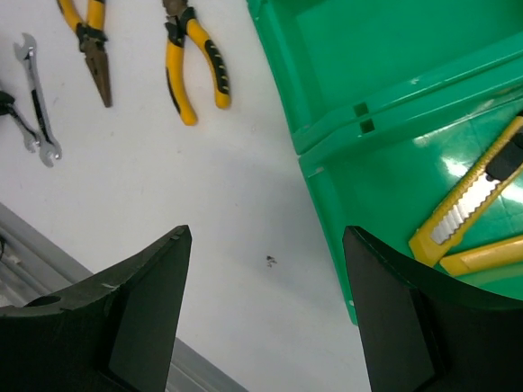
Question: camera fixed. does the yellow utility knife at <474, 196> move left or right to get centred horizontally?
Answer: left

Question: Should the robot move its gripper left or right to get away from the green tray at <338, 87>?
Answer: left

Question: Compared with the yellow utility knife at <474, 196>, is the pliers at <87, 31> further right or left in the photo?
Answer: left

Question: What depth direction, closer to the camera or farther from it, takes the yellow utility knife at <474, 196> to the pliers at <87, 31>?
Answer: farther

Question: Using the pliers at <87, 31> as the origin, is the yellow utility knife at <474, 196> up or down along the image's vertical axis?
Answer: down

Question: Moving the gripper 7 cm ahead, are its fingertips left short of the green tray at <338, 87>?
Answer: Yep.

